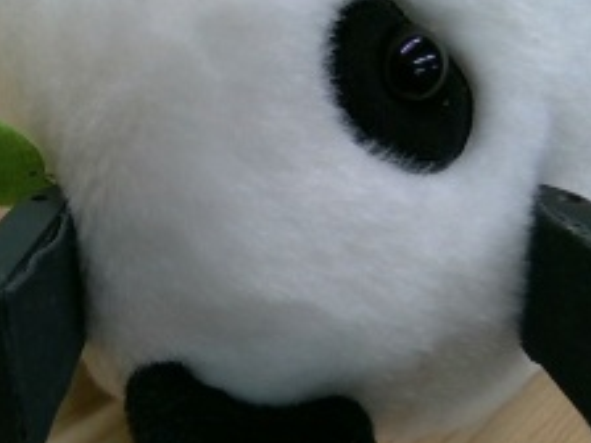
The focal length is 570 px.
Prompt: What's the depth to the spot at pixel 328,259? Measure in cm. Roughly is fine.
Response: 9 cm

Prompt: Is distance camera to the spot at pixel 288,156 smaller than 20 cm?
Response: Yep

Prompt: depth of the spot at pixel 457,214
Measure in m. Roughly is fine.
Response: 0.09 m

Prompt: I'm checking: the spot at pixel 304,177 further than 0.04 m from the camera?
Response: Yep

